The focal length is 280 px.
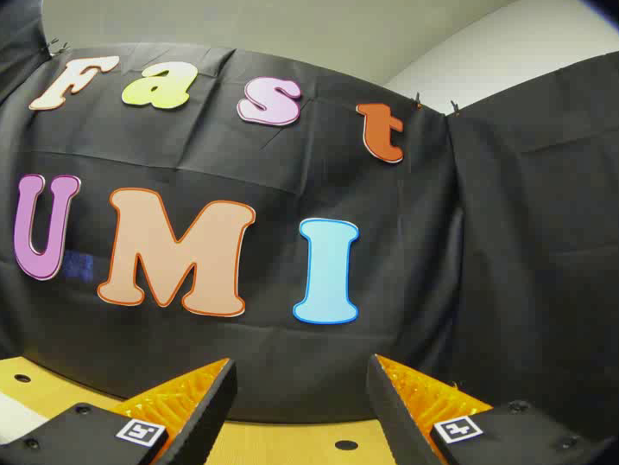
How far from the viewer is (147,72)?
2.135 ft

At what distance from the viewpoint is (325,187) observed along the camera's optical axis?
74.3 cm

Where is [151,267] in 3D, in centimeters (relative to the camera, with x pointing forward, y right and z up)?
(55.0, -35.8, -8.7)

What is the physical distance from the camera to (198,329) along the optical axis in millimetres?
563

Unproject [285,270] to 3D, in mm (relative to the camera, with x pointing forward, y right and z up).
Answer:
(658, -58, -102)

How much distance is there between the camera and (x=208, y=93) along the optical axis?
2.300 ft

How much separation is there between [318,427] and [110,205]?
85.0 centimetres

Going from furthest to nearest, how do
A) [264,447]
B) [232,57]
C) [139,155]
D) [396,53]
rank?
[396,53] → [232,57] → [139,155] → [264,447]

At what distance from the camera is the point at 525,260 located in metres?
0.671

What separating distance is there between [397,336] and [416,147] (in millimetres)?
751

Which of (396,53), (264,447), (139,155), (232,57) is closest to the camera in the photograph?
(264,447)

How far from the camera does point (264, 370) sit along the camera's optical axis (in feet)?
1.871

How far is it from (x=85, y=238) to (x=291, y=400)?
26.66 inches

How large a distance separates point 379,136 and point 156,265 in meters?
0.798

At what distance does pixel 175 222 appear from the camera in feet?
1.933

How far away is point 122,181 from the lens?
0.561 m

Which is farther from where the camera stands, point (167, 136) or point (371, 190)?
point (371, 190)

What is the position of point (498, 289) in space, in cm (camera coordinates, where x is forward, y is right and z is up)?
(72.5, 61.1, -19.9)

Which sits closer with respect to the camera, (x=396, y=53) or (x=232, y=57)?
(x=232, y=57)

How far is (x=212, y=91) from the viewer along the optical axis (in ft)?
2.341

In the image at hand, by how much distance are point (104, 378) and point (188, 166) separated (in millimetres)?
688

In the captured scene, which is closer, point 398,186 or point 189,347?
point 189,347

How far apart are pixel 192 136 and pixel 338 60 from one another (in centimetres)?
215.1
